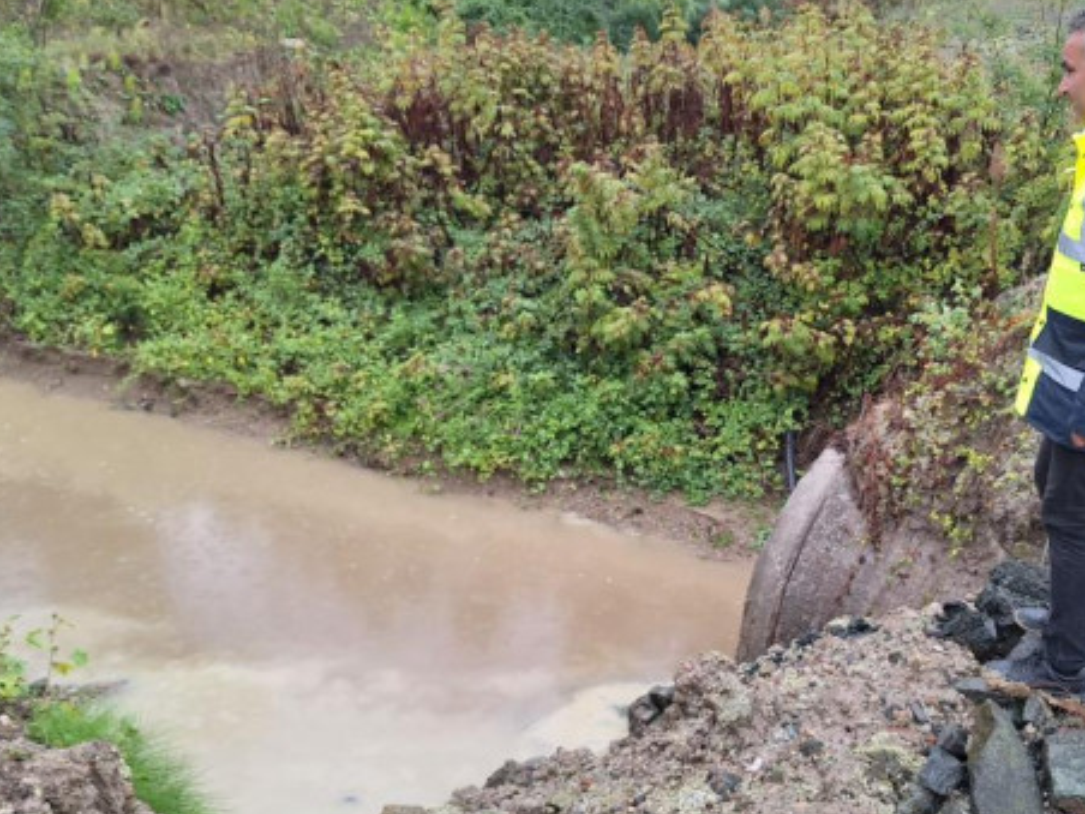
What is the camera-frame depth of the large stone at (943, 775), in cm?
314.5
